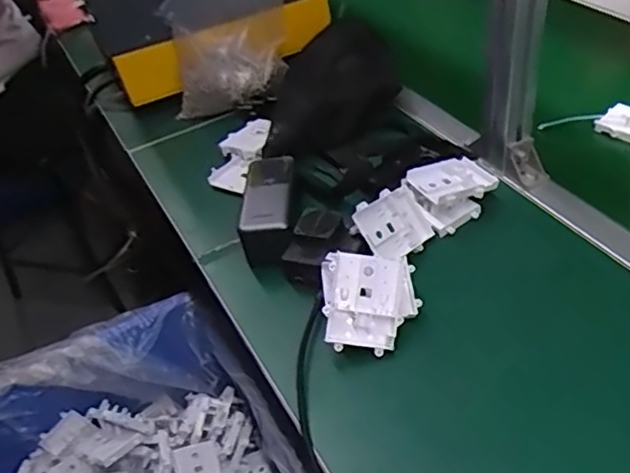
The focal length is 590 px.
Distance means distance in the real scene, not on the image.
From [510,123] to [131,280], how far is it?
0.994 m

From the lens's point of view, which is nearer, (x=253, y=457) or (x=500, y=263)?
(x=500, y=263)

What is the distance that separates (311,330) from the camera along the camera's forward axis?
0.535 metres

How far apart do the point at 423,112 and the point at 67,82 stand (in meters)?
0.489

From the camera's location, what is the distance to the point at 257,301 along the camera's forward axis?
0.611m

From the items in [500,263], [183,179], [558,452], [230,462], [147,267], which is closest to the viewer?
[558,452]

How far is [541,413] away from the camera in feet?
1.508

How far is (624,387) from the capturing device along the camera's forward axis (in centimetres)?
45.6

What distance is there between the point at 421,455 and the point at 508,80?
1.246 feet

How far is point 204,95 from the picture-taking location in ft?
2.819

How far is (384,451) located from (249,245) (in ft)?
0.812

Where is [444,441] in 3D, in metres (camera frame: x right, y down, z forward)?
(0.106, 0.168, 0.462)

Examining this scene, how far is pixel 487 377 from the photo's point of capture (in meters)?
0.489

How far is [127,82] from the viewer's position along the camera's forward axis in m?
0.868

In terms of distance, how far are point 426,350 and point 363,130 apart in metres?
0.335

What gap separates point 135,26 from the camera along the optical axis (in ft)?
2.965

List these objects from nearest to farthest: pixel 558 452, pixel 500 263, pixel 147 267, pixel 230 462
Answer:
pixel 558 452 → pixel 500 263 → pixel 230 462 → pixel 147 267

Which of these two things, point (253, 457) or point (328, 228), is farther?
point (253, 457)

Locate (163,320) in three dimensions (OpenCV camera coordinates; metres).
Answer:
(-0.204, 0.116, 0.829)

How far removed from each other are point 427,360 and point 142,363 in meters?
0.451

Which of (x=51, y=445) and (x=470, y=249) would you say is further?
(x=51, y=445)

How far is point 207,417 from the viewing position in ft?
2.795

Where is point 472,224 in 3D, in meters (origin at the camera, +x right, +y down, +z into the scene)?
(0.168, -0.012, 0.620)
